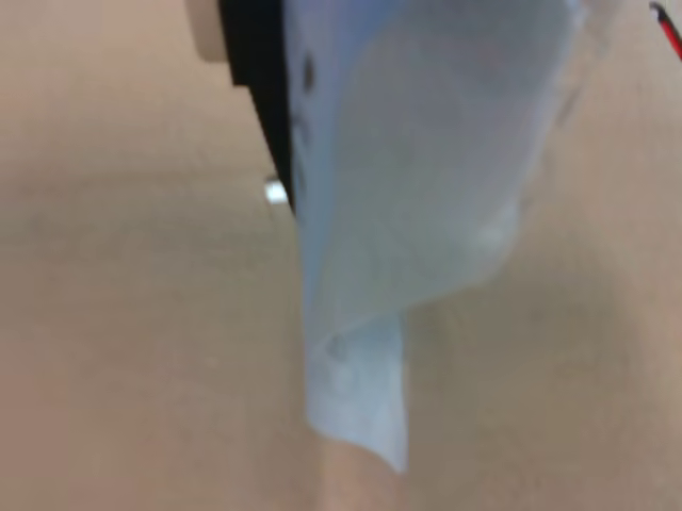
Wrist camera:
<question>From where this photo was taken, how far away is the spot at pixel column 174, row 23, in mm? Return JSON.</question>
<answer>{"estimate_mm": 184}</answer>
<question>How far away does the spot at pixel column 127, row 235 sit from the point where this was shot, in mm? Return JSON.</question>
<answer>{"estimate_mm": 151}</answer>
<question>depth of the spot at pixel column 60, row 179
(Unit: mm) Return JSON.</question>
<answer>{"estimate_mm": 156}</answer>
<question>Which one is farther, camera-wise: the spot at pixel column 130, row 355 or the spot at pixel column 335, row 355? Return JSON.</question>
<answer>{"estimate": "spot at pixel column 130, row 355"}</answer>
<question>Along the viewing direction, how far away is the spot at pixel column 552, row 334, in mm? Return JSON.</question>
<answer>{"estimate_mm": 152}</answer>
